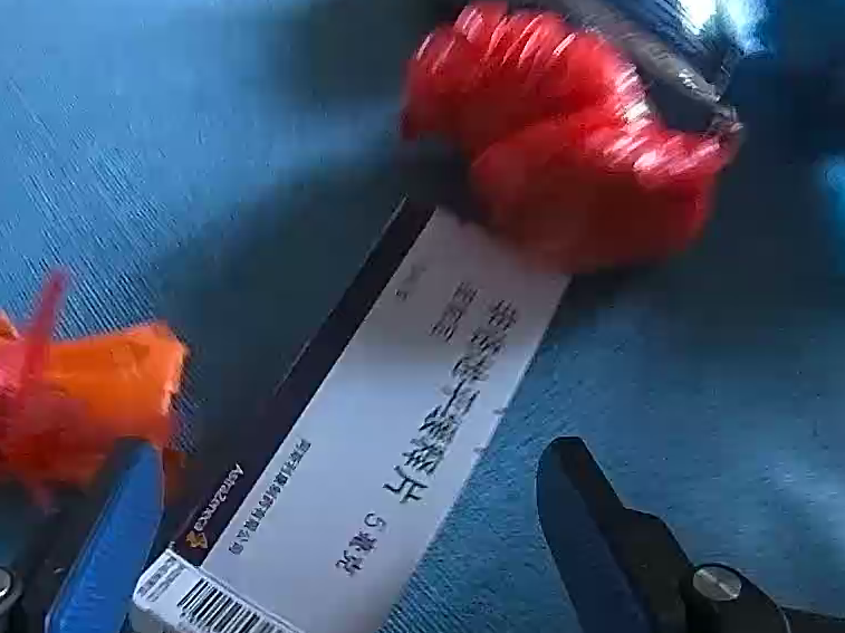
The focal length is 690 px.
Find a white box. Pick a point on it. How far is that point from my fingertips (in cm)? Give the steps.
Where the fingertips would meet: at (343, 450), depth ≈ 13.1 cm
White box: at (347, 478), depth ≈ 15.0 cm
Ahead = object depth − fingertip depth = 15.0 − 13.1 = 1.9 cm
Right of the fingertips ≈ 0.1 cm
Down from the fingertips ≈ 1.2 cm
Straight-line distance = √(ahead² + right² + down²) = √(1.9² + 0.1² + 1.2²) = 2.2 cm
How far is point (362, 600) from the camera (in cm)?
13.5
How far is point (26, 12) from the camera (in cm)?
25.9
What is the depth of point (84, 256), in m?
0.19
